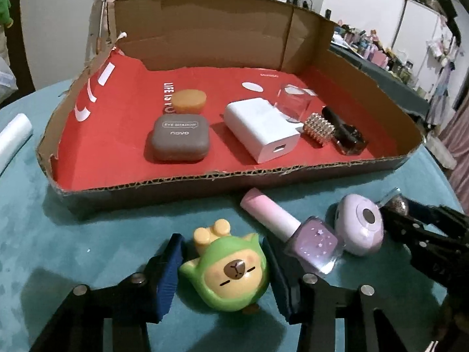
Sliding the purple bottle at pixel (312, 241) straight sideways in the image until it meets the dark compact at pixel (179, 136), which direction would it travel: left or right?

Left.

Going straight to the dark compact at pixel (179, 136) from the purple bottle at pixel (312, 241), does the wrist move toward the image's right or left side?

Left.

